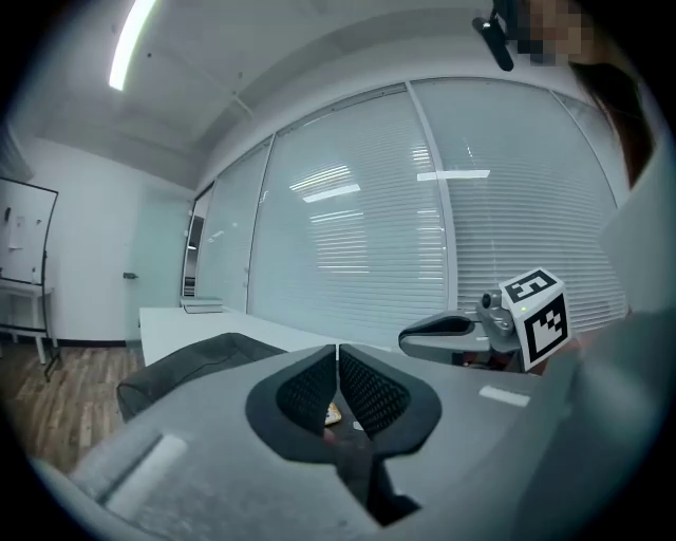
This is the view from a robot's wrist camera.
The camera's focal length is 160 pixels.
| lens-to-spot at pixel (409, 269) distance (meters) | 0.58 |
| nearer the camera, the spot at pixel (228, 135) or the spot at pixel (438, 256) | spot at pixel (438, 256) |
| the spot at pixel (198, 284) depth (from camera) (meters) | 1.42 |
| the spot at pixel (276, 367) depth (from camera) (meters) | 0.07 |
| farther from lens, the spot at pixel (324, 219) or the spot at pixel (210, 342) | spot at pixel (324, 219) |
